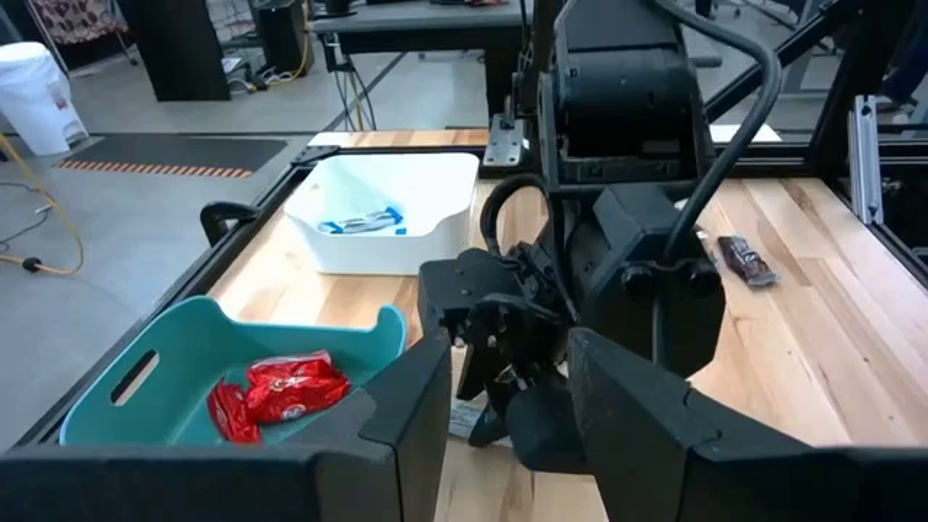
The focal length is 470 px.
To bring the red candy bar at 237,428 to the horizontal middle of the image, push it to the right.
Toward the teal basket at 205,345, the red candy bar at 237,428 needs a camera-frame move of 49 millimetres left, 53 millimetres up and 45 millimetres forward.
